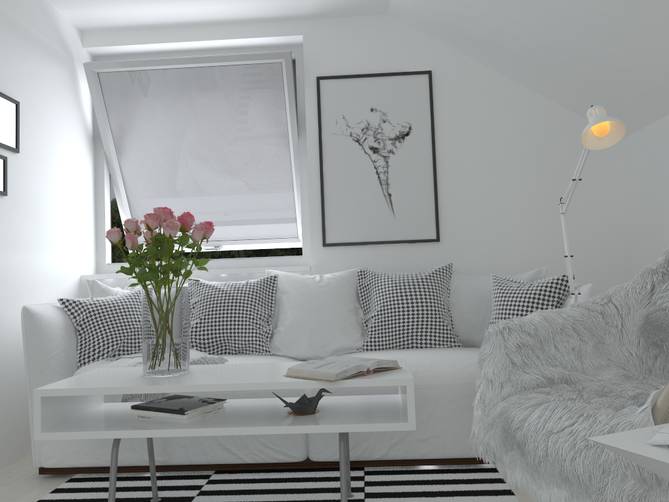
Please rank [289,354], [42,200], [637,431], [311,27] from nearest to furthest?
1. [637,431]
2. [289,354]
3. [42,200]
4. [311,27]

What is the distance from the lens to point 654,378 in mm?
1763

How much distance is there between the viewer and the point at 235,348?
119 inches

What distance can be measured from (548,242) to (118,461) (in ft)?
8.68

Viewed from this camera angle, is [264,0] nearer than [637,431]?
No

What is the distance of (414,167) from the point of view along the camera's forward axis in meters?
3.59

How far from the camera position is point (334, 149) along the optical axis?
362 centimetres

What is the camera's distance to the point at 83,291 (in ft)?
11.8

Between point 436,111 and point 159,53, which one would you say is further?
point 159,53

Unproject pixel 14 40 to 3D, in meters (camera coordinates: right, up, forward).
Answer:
(-1.65, 1.08, 2.98)

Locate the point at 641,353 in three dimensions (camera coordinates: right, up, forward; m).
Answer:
(0.95, -0.32, 1.80)

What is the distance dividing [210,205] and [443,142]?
1.64 meters

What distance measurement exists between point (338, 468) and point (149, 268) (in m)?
1.20

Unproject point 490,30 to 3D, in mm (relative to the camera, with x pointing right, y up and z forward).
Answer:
(858, 1209, 3177)

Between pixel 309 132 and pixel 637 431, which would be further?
pixel 309 132

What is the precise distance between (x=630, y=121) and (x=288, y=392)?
2457 millimetres

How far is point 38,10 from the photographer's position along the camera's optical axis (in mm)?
3223

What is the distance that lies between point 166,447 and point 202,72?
7.43 ft

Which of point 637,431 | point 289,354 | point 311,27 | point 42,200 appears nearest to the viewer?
point 637,431

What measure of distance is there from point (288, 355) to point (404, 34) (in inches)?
83.5

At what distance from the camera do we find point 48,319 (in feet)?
8.80

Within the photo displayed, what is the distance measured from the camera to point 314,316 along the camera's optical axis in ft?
9.88

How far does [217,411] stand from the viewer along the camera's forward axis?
2.01 metres
